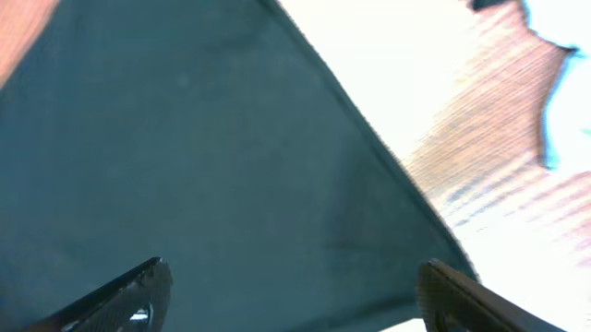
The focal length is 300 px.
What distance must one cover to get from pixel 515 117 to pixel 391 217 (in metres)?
0.109

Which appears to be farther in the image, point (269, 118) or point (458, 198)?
point (269, 118)

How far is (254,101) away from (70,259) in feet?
1.054

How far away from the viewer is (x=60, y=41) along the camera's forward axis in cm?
31.5

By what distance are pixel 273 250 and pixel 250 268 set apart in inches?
1.32

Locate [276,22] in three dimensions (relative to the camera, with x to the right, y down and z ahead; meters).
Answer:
(-0.013, -0.114, 0.238)

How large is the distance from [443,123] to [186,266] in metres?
0.277

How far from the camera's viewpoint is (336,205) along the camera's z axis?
0.250 m

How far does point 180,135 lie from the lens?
0.940 ft

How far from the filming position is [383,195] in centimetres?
23.6

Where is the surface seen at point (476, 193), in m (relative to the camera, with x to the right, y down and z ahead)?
(0.132, 0.021, 0.214)

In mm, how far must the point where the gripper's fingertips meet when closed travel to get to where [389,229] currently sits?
165

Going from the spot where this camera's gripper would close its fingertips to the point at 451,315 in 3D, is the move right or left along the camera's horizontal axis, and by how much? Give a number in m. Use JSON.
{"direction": "right", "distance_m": 0.041}

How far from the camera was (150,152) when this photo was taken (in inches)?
11.87

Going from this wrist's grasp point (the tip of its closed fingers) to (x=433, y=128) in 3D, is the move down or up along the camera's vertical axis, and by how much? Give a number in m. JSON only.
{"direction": "up", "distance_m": 0.061}

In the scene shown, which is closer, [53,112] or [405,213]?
[405,213]

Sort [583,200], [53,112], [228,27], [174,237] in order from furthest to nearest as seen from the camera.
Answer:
1. [53,112]
2. [174,237]
3. [228,27]
4. [583,200]

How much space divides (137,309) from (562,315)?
0.276m

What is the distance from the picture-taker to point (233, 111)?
0.264 meters

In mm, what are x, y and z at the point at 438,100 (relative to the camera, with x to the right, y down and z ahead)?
(103, -46, 212)

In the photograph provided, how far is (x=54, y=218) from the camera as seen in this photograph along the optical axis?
367 millimetres

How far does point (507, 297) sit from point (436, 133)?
0.133m

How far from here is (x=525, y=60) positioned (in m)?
0.191

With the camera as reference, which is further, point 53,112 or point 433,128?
point 53,112

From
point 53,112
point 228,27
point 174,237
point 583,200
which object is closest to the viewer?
point 583,200

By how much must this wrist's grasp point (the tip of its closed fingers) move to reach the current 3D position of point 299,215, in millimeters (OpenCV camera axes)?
(6, 9, 167)

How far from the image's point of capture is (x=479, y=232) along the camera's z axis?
0.218m
